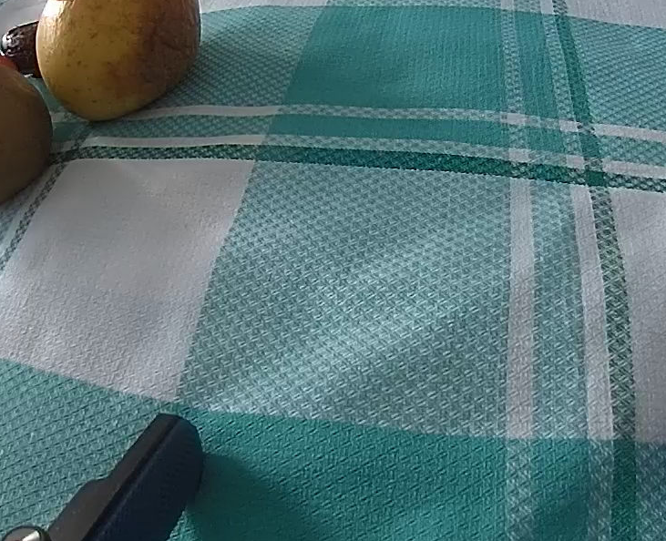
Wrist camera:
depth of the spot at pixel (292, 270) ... 14 cm
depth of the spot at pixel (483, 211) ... 14 cm
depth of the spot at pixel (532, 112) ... 16 cm
